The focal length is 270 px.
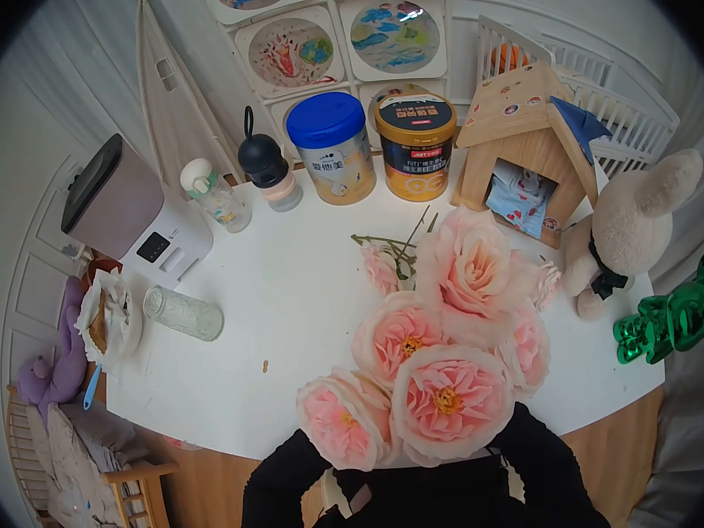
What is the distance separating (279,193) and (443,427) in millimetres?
471

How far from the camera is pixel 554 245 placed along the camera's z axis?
0.396 m

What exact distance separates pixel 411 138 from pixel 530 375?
1.082 feet

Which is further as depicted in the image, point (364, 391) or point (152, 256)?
point (152, 256)

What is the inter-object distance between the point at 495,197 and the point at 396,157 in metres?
0.180

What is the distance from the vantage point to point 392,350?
19.2 centimetres

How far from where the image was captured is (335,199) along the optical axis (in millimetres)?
513

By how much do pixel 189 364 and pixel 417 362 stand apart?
0.491 meters

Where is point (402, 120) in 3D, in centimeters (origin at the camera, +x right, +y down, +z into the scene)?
(7.5, -21.5, 35.8)

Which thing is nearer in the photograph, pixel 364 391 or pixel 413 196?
pixel 364 391

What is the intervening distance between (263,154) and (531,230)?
47.3cm

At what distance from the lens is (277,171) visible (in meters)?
0.462

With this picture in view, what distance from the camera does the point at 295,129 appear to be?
0.374 meters

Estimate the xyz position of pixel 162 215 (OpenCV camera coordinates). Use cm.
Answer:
(-35.3, -9.6, 40.7)

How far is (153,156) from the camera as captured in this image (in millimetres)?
1200

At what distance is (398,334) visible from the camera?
20.6cm

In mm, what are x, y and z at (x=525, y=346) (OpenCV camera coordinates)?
(130, 59, 164)

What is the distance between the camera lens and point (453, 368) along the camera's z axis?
0.155 meters

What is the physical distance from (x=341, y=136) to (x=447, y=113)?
0.550 ft

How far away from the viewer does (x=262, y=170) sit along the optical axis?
44.4cm
